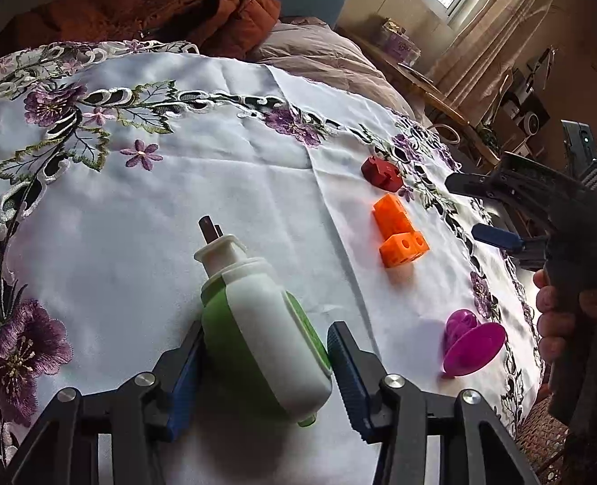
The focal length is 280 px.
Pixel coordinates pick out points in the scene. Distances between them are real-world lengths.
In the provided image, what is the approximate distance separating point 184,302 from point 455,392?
208 millimetres

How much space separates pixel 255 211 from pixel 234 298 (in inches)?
3.46

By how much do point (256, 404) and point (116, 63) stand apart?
1.062 feet

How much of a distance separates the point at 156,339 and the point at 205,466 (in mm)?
61

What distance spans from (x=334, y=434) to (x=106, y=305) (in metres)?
0.128

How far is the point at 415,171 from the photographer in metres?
0.344

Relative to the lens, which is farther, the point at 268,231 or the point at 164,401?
the point at 268,231

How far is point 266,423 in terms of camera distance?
10.5 centimetres

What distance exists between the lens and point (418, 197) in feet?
0.999

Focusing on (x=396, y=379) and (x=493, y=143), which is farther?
(x=493, y=143)

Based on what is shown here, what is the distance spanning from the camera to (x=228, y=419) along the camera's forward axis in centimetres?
9.9

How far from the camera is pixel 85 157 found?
5.05 inches

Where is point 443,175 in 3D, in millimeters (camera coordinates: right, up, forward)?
(236, 108, 396)

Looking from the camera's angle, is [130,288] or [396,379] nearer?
[396,379]

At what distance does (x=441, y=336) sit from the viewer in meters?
0.195

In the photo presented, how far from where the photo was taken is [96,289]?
0.328 feet

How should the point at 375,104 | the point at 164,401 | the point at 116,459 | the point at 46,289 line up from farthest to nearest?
the point at 375,104 > the point at 46,289 > the point at 164,401 > the point at 116,459

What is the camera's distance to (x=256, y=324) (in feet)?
0.298

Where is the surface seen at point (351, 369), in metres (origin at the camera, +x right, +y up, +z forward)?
(0.019, -0.043, 0.086)

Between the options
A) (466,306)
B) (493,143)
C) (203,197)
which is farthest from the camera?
(493,143)

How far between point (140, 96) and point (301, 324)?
222mm

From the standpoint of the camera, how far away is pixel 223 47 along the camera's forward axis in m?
0.412

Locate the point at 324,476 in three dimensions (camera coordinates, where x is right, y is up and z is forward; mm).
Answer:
(17, -114, 99)
